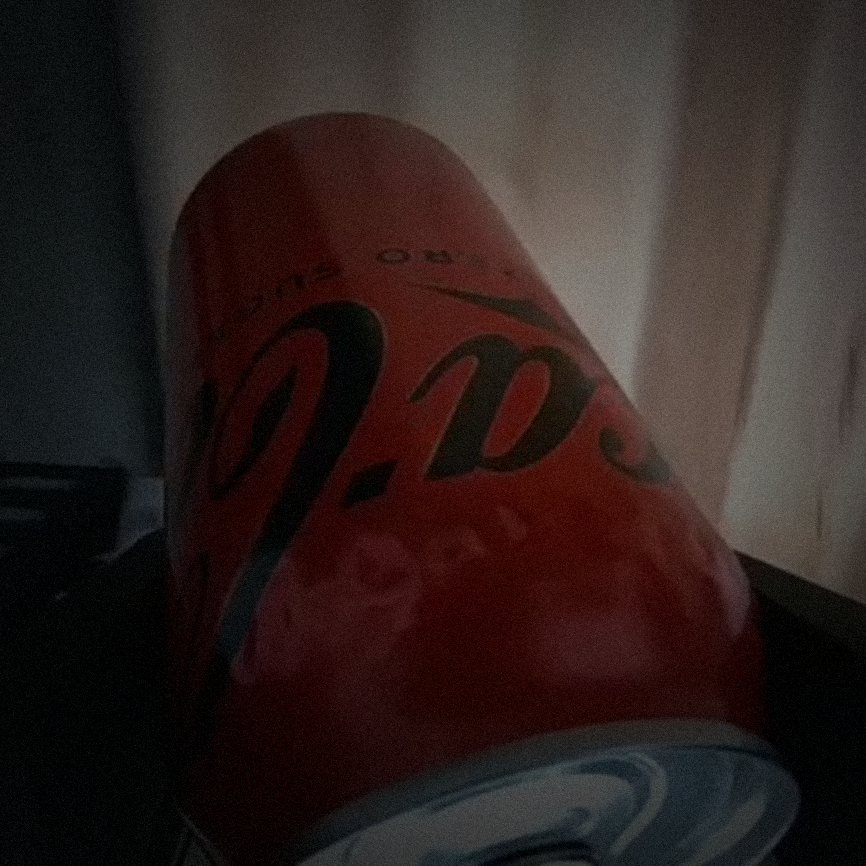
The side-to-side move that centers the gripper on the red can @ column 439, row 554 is 0.5 cm to the left.
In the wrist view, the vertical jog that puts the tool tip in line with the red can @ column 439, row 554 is 2.1 cm up.
